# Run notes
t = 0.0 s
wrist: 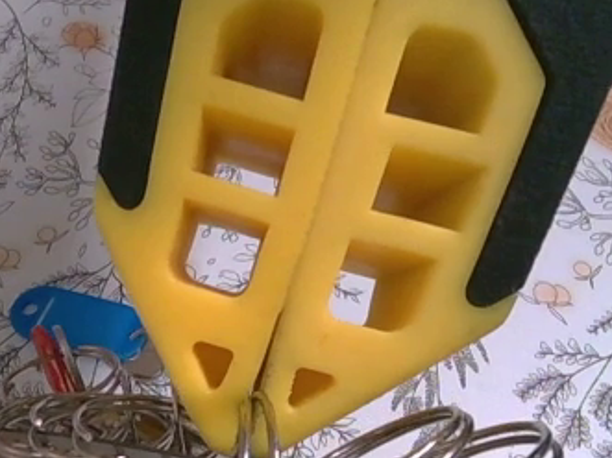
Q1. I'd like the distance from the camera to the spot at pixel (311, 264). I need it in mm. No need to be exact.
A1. 86 millimetres

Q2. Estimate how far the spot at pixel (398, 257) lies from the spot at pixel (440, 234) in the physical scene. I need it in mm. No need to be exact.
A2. 6 millimetres

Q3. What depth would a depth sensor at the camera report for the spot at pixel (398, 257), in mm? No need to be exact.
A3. 88 millimetres

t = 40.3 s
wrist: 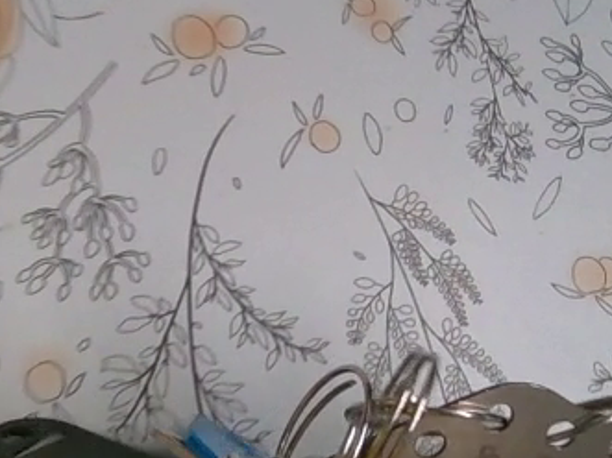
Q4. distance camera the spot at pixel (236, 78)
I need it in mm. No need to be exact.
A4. 186 millimetres

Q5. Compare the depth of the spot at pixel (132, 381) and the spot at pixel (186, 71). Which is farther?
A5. the spot at pixel (186, 71)

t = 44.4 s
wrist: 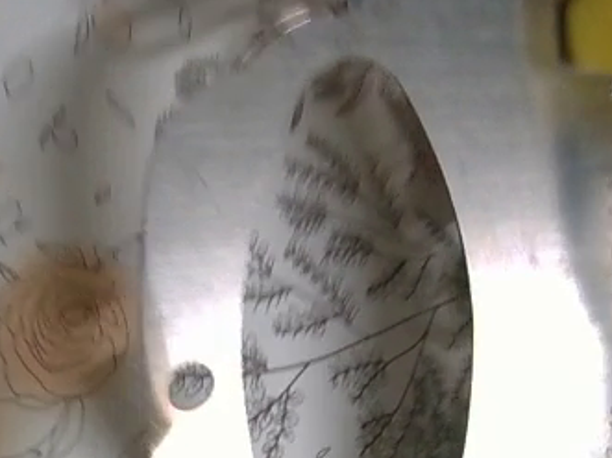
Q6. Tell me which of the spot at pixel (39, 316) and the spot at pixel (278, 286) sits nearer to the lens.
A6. the spot at pixel (39, 316)

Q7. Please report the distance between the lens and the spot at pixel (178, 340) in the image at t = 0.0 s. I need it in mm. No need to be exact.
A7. 88 millimetres

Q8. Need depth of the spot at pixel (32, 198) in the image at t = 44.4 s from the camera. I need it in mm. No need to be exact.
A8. 133 millimetres

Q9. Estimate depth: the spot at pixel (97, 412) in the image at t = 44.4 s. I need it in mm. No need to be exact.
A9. 134 millimetres

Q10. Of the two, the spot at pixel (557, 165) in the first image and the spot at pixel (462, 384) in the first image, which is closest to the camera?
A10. the spot at pixel (557, 165) in the first image

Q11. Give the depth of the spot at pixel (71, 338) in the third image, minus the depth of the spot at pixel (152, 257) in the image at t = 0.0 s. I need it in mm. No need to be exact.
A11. 47 millimetres

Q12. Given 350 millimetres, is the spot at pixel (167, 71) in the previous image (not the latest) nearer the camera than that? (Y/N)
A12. Y

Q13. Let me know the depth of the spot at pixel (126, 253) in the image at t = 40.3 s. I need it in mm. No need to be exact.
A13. 167 millimetres

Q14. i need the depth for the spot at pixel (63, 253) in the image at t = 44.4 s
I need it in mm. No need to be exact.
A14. 136 millimetres

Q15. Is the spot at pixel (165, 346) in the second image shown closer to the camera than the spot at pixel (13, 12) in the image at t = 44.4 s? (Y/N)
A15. N

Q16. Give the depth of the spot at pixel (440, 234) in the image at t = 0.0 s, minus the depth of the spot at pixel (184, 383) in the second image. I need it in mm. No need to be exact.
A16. -75 millimetres

